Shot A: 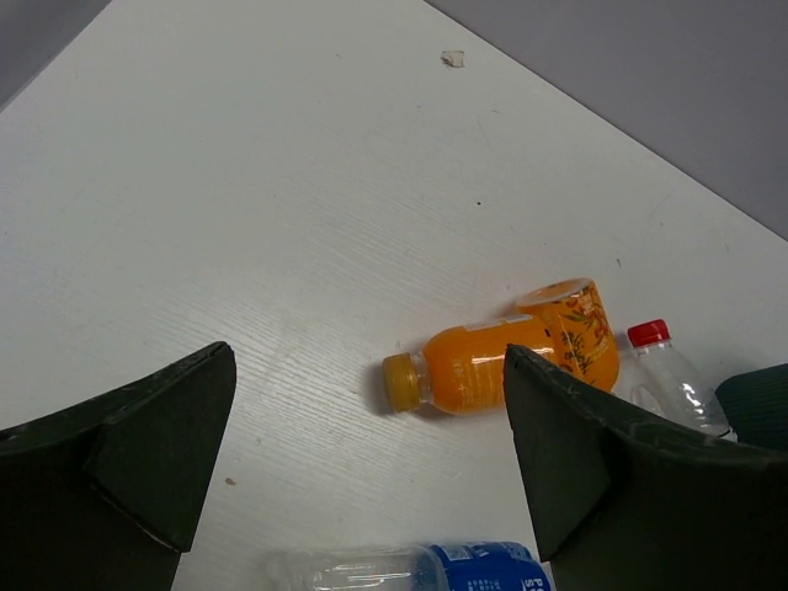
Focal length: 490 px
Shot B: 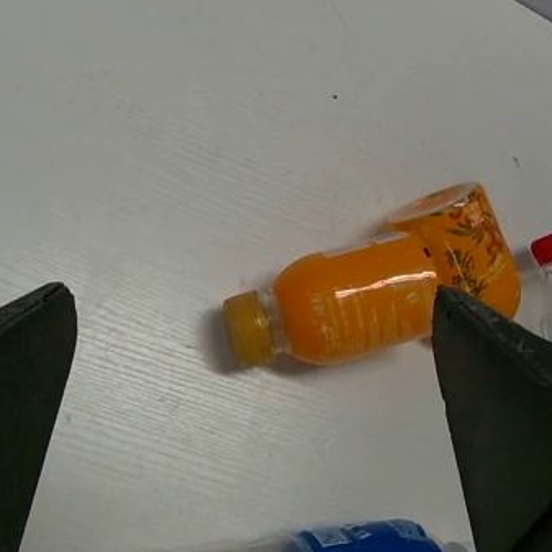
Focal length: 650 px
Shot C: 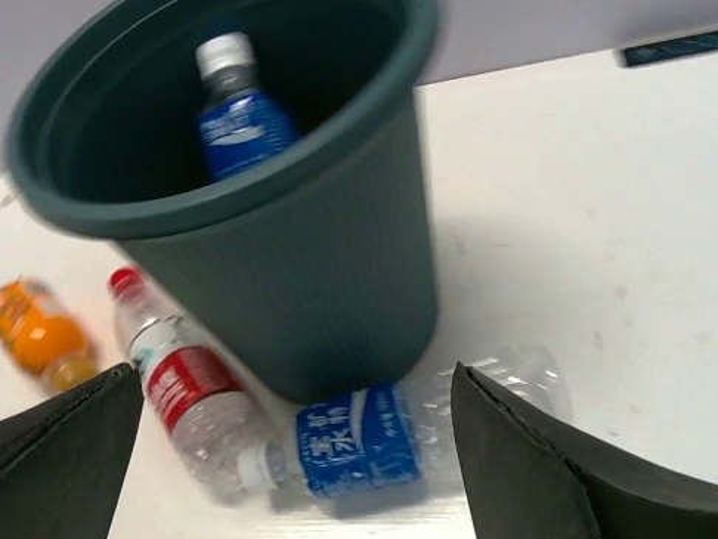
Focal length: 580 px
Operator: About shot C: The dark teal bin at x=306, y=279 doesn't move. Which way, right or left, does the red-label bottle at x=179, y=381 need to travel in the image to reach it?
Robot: Right.
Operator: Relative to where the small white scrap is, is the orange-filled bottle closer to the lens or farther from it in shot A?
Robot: Closer.
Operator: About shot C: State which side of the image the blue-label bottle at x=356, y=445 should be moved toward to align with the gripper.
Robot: Left.
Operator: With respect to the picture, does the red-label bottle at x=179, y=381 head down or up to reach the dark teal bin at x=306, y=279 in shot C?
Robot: Up.
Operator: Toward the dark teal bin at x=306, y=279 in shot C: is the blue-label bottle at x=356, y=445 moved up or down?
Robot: Up.
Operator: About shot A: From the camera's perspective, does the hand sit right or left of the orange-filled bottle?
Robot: Left.
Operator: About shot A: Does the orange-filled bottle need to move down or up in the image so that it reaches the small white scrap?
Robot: Up.
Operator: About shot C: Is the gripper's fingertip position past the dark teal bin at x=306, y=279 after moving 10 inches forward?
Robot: Yes.
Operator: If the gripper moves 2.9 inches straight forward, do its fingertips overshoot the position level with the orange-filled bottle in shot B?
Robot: No.
